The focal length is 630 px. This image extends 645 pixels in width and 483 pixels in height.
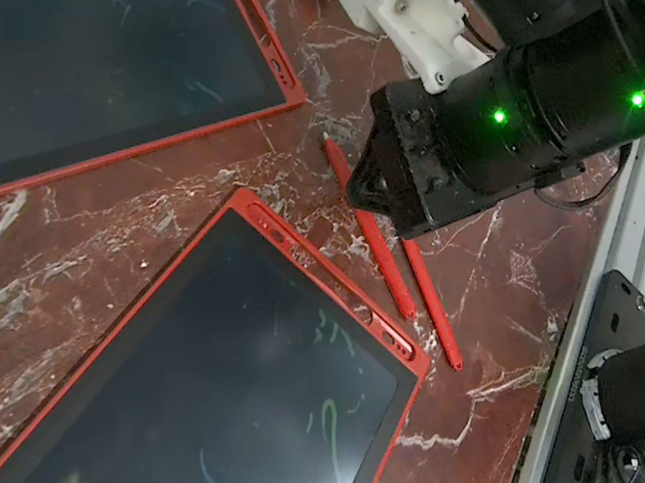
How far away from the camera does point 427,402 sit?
369 mm

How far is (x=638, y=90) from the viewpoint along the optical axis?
0.21 m

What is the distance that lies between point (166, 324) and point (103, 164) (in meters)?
0.08

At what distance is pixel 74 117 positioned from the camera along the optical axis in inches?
12.79

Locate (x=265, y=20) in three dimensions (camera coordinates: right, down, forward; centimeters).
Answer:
(-3.5, -13.4, 40.0)

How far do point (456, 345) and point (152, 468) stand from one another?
184 mm

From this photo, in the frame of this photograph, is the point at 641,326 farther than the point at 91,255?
Yes

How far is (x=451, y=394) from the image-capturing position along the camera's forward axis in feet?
1.24

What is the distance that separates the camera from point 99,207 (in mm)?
320

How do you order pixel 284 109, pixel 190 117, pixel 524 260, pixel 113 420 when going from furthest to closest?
pixel 524 260 → pixel 284 109 → pixel 190 117 → pixel 113 420

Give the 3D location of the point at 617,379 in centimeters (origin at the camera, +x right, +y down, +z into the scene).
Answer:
(18.9, 8.2, 39.0)

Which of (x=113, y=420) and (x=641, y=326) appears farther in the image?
(x=641, y=326)

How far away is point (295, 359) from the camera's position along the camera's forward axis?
33.7 cm

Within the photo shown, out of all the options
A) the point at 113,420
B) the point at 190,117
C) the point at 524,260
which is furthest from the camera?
the point at 524,260

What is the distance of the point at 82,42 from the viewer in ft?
1.11

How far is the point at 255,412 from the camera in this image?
0.32m

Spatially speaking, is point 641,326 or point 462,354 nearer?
point 462,354

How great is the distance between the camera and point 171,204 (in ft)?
1.10

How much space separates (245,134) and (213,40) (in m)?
0.06

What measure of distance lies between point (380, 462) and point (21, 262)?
19.2 centimetres

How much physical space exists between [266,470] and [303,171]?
154mm

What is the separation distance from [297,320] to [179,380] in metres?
0.07

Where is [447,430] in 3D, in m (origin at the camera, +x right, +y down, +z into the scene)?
(0.074, 0.099, 0.369)
